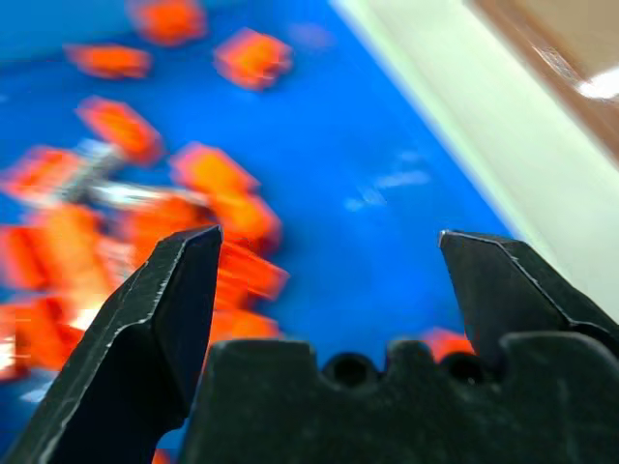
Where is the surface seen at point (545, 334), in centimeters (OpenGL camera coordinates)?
(3.4, -1.5, -5.4)

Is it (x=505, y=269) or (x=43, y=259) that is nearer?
(x=505, y=269)

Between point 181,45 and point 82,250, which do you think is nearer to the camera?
point 82,250

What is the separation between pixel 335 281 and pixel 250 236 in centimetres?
4.6

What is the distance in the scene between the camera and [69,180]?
18.4 centimetres

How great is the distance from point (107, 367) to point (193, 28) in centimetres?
23.9

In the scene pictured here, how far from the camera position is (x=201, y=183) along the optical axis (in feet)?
0.608

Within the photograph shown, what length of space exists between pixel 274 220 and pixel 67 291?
0.316 feet

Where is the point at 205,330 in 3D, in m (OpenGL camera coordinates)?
(-0.022, -0.022, -0.084)

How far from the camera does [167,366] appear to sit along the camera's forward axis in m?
0.062

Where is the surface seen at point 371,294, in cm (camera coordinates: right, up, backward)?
(3.2, -3.0, -18.3)

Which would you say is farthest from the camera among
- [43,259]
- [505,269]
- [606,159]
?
[606,159]

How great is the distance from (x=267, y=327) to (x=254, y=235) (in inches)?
1.61

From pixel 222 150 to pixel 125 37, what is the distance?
99 mm

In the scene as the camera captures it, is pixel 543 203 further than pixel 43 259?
Yes

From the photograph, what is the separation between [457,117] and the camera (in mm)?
238

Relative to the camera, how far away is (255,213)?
17.2 cm

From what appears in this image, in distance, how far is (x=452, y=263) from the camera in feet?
0.324

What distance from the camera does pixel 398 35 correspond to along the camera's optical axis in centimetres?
25.3

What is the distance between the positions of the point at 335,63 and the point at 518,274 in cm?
20.6

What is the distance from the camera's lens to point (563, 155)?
217 millimetres

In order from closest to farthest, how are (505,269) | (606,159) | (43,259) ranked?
(505,269) < (43,259) < (606,159)

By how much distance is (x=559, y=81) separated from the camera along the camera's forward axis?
8.97 inches
